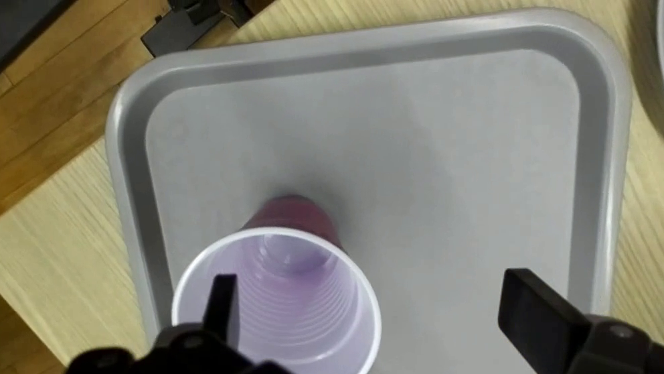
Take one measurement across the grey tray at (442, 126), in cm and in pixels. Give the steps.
Actual size ≈ 30.7 cm
Opposite edges: (112, 178), (619, 212)
Size in pixels = sqrt((619 - 112)^2 + (212 - 178)^2) = 508 px
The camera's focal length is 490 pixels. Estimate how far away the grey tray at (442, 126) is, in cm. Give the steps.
Distance from the camera = focal length * actual size / size in pixels = 490 * 30.7 / 508 = 29.6 cm
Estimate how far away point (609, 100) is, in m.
0.270
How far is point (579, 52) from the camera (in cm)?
26.7
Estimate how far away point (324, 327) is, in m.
0.268
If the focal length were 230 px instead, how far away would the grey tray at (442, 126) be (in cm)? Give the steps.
Distance from the camera = focal length * actual size / size in pixels = 230 * 30.7 / 508 = 13.9 cm
